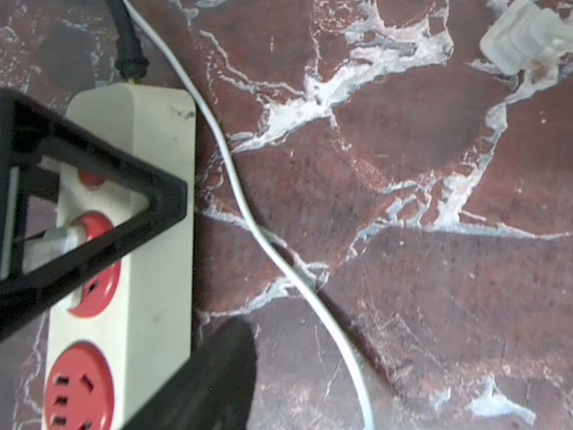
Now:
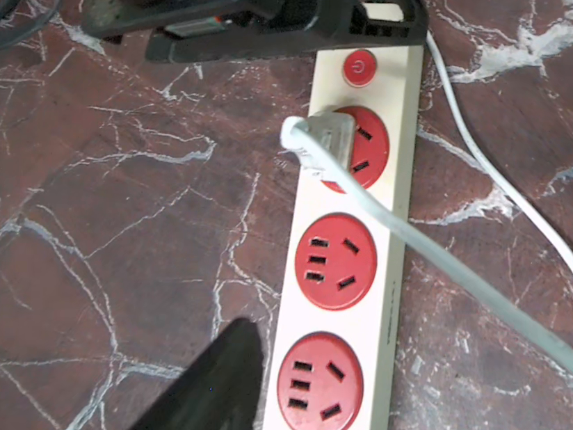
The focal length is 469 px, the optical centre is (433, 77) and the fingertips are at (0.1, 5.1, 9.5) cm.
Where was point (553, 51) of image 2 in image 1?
[341, 97]
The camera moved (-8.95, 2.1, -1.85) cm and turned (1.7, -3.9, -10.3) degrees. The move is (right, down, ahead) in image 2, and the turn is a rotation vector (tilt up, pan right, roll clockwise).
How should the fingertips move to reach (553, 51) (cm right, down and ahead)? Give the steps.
Same point in image 1: (341, 97)
Lens distortion: small
Without the rotation = (341, 97) rotated by (-1.7, 3.9, 10.3) degrees = (370, 97)
Parallax in x = 370 - 553 = -183 px
Pixels from centre = 370 - 433 = -63 px
Depth = (focal length * move right - pixels from centre * move ahead) / parallax = (469 * (-8.95) - (-63) * (-1.85)) / (-183) = (-4197.55 - 116.55) / (-183) = -4314.1 / (-183) = 23.6 cm
Right of the camera = (x - centre x) * depth / focal length = (553 - 433) * 23.6 / 469 = 6.0 cm
Down from the camera = (y - centre y) * depth / focal length = (51 - 77) * 23.6 / 469 = -1.3 cm
Offset = (right, down, depth) - fingertips = (6.0, -1.3, 23.6) - (0.1, 5.1, 9.5) = (5.9, -6.4, 14.1) cm
Is that point where the fingertips would close? no
